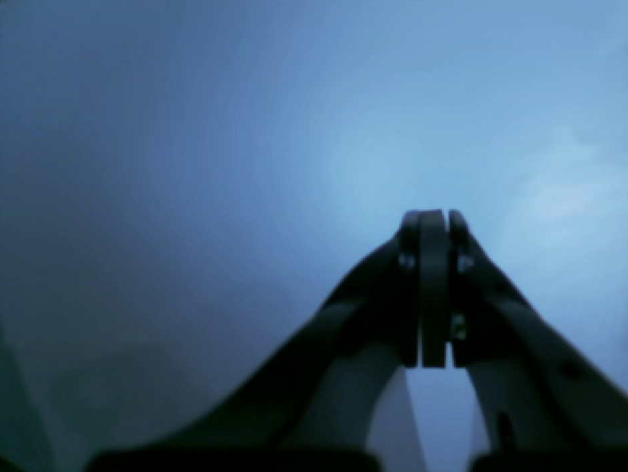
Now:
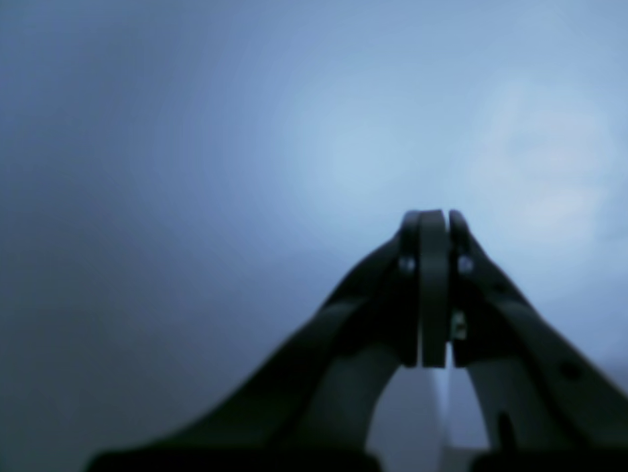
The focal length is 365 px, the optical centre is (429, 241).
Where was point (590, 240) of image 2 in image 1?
out of view
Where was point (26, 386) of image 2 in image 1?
[154, 303]
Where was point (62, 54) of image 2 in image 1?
[222, 46]
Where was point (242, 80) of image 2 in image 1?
[371, 76]
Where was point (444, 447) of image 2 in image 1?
hidden
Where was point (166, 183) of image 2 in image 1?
[300, 147]
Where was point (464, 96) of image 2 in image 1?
[544, 98]
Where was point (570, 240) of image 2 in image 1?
[620, 207]
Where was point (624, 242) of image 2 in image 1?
out of view
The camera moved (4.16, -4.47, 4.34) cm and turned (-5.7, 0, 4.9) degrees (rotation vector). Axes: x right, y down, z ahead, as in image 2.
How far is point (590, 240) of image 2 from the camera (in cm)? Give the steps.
Match in image 1: out of view, so can't triangulate
Depth by eye ≈ 14.3 cm
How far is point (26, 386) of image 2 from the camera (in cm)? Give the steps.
Match in image 1: (154, 303)
Lens distortion: too large to triangulate
Depth by eye ≈ 18.3 cm
